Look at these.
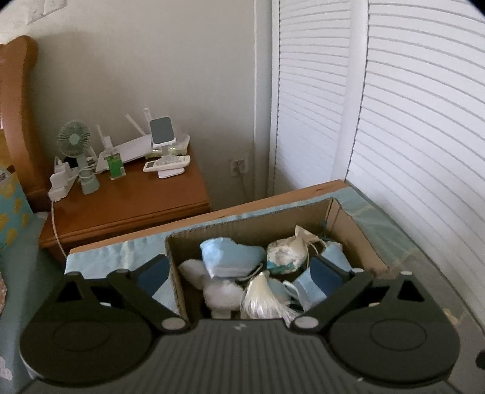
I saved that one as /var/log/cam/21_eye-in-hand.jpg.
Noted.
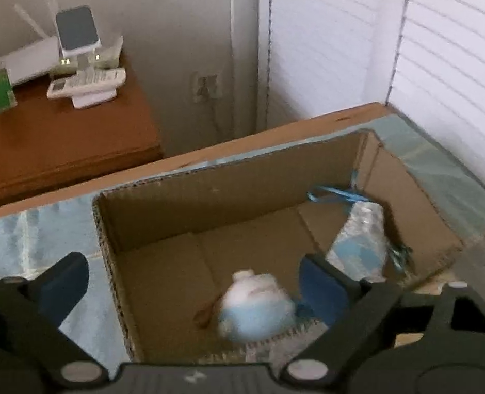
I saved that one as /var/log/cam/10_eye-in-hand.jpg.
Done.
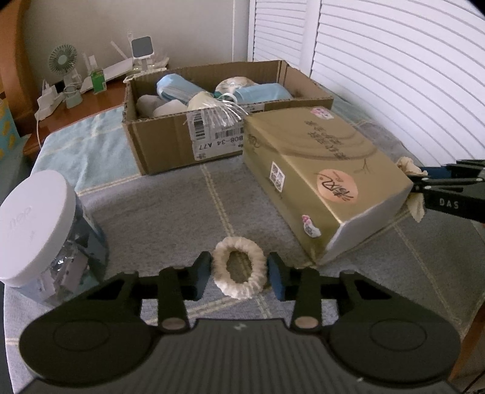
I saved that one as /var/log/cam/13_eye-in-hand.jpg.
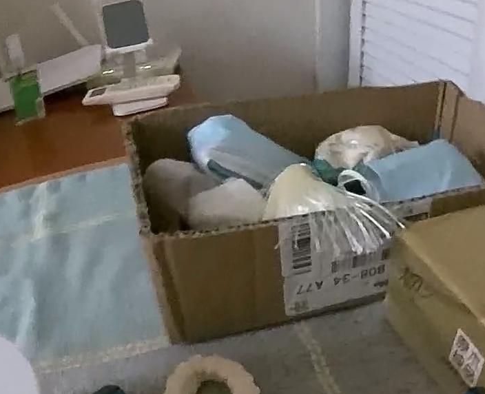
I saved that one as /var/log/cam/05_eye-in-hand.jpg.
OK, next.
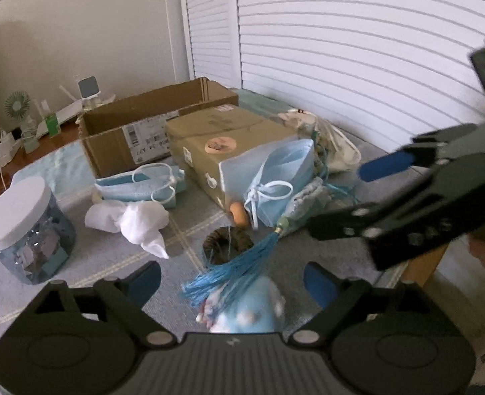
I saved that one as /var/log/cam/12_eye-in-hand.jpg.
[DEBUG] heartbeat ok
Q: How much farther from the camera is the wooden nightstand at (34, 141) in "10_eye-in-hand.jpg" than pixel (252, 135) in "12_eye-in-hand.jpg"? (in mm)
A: 262 mm.
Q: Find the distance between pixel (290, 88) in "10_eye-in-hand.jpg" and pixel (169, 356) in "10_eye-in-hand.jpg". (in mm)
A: ~703 mm.
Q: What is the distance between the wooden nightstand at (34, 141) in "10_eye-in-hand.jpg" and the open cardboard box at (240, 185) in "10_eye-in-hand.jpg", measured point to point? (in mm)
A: ~371 mm.
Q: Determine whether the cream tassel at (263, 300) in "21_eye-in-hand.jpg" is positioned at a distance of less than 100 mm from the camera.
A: No.
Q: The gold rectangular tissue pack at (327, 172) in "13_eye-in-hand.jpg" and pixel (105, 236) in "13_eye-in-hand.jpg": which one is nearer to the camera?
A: The gold rectangular tissue pack at (327, 172) in "13_eye-in-hand.jpg".
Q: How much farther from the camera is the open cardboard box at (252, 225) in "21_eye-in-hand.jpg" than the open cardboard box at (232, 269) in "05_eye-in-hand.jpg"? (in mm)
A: 53 mm.
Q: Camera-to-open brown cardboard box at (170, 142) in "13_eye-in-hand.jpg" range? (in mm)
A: ~200 mm.
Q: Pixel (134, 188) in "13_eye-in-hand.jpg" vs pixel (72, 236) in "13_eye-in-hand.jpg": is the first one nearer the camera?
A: No.
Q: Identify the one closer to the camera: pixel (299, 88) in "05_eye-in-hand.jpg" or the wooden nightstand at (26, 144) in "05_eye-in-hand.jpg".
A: The wooden nightstand at (26, 144) in "05_eye-in-hand.jpg".
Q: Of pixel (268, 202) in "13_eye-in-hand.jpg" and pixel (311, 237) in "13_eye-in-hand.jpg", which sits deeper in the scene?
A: Pixel (268, 202) in "13_eye-in-hand.jpg".
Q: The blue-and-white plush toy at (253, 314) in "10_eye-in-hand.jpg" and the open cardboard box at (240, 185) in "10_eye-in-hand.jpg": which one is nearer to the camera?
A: The blue-and-white plush toy.
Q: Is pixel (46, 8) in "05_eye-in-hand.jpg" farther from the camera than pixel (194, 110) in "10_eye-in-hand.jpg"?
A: No.
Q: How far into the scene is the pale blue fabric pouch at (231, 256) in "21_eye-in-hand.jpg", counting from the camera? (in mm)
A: ~236 mm.
